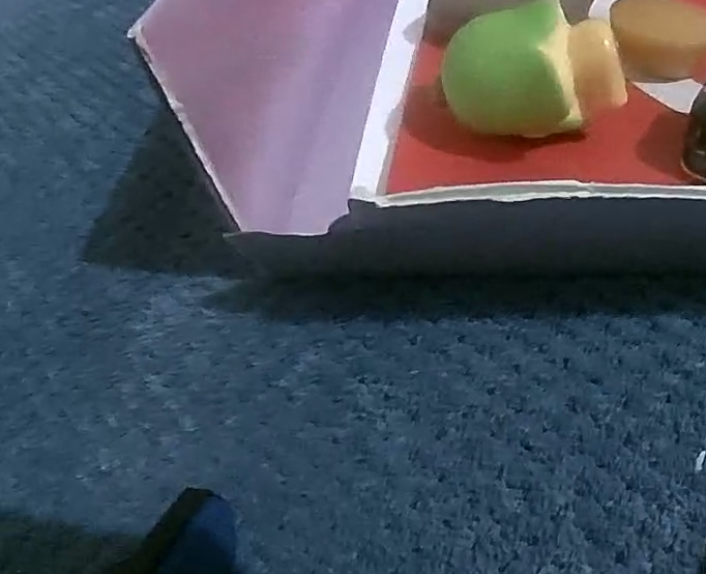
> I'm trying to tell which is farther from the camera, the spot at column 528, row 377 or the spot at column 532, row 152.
the spot at column 532, row 152
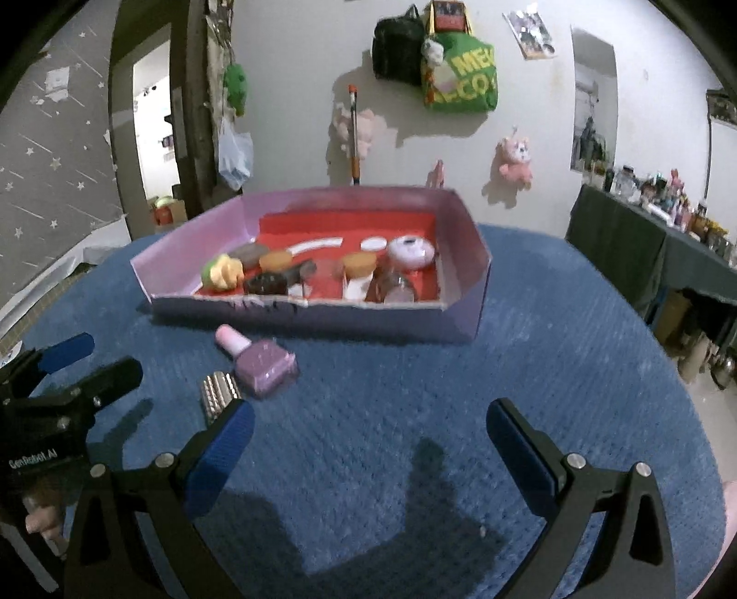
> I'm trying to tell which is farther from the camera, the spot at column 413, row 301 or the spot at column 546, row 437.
the spot at column 413, row 301
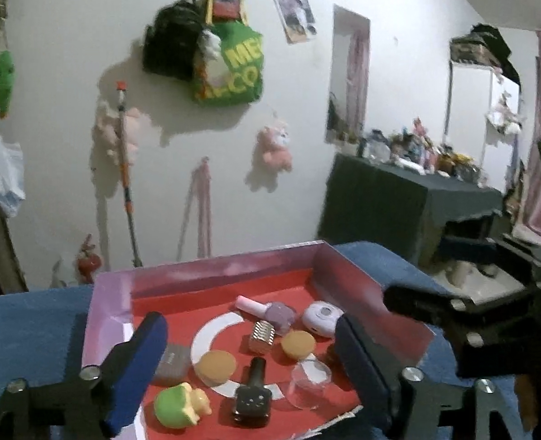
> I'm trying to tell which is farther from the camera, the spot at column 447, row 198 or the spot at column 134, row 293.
the spot at column 447, row 198
